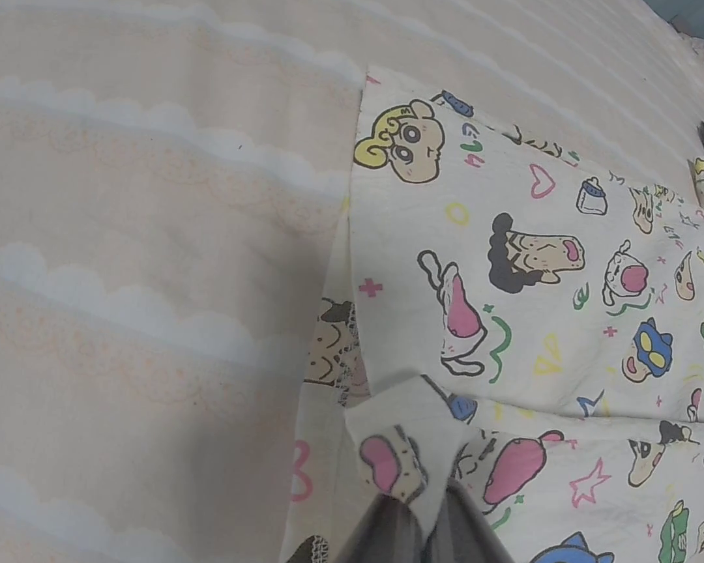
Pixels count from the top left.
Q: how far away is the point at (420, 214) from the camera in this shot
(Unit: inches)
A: 5.8 inches, roughly.
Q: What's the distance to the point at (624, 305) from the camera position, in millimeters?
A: Maybe 161 millimeters.
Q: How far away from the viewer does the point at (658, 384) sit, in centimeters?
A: About 15.2 centimeters from the camera.
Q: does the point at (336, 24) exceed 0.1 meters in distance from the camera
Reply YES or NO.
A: YES
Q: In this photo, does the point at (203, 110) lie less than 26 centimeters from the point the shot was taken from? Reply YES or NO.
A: YES
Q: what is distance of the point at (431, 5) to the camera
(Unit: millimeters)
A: It's 223 millimeters away.
